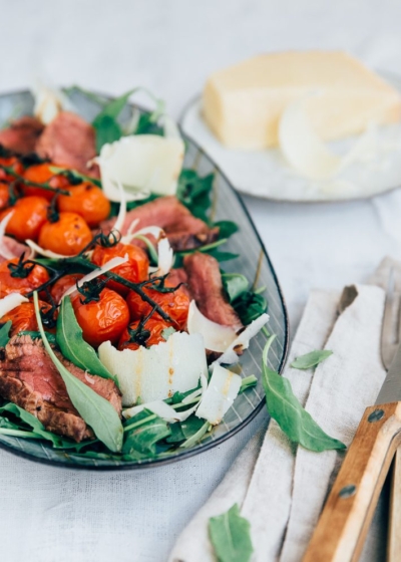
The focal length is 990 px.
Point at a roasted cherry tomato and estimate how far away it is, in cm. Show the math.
Location: (164, 301)
Opposite edges: (126, 301), (188, 307)
Apparent size = sqrt((188 - 126)^2 + (307 - 301)^2) = 62 px
Actual size ≈ 3.4 cm
Depth = focal length * actual size / apparent size = 990 * 3.4 / 62 = 54.3 cm
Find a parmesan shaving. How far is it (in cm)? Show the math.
Location: (156, 367)
Opposite edges: (112, 373), (206, 359)
Apparent size = sqrt((206 - 112)^2 + (373 - 359)^2) = 95 px
Actual size ≈ 4.7 cm
Depth = focal length * actual size / apparent size = 990 * 4.7 / 95 = 49.0 cm
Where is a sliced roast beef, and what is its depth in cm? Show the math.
Location: (169, 223)
Opposite edges: (104, 221), (218, 235)
Apparent size = sqrt((218 - 104)^2 + (235 - 221)^2) = 115 px
Actual size ≈ 7.1 cm
Depth = focal length * actual size / apparent size = 990 * 7.1 / 115 = 61.1 cm
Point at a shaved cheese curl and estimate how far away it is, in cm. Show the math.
Location: (219, 394)
Opposite edges: (208, 420), (230, 370)
Apparent size = sqrt((230 - 208)^2 + (420 - 370)^2) = 55 px
Actual size ≈ 2.7 cm
Depth = focal length * actual size / apparent size = 990 * 2.7 / 55 = 48.6 cm
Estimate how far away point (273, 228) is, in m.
0.69
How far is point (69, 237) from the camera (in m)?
0.59
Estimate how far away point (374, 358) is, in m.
0.55
